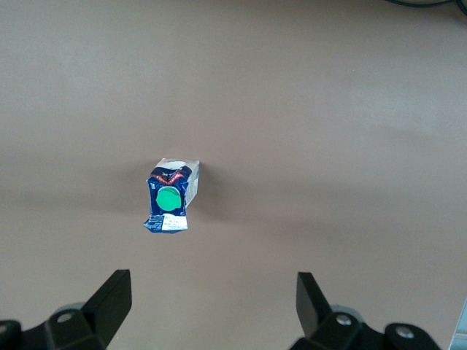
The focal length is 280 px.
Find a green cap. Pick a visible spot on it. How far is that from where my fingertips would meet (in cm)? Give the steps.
Where the fingertips would meet: pixel (216, 278), depth ≈ 16.4 cm
Green cap: pixel (169, 198), depth ≈ 39.8 cm
Forward = object depth - fingertip depth = 39.8 - 16.4 = 23.4 cm
Right of the fingertips ≈ -8.2 cm
Down from the fingertips ≈ -2.8 cm
Distance = √(forward² + right² + down²) = √(23.4² + (-8.2)² + (-2.8)²) = 25.0 cm
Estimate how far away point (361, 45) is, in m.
0.541
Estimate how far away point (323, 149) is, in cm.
58.0
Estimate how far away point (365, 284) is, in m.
0.650
